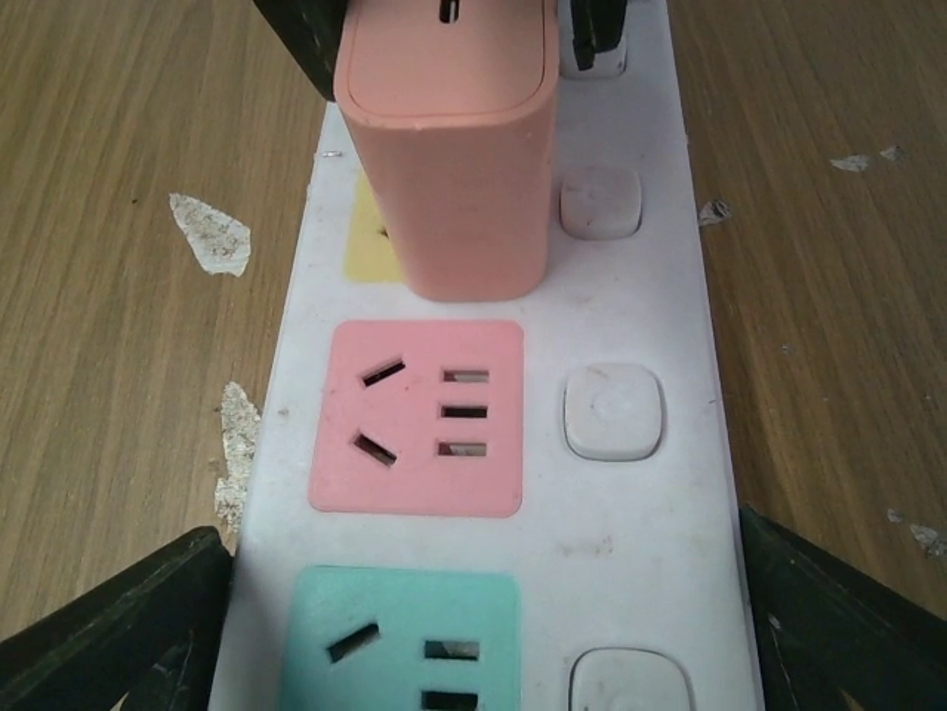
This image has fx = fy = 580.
Prompt: the pink outlet square, width
Response: 3.3 cm

Prompt: What distance is there between the pale pink cube adapter located at <446, 82> and the socket located at <379, 637>?
Response: 7.4 cm

Prompt: The pink outlet square is how far from the camera?
Response: 9.3 cm

Prompt: How far back from the lens is the socket located at <379, 637>?
Response: 8.2 cm

Prompt: Camera distance of the pale pink cube adapter located at <446, 82>?
Response: 6.8 cm

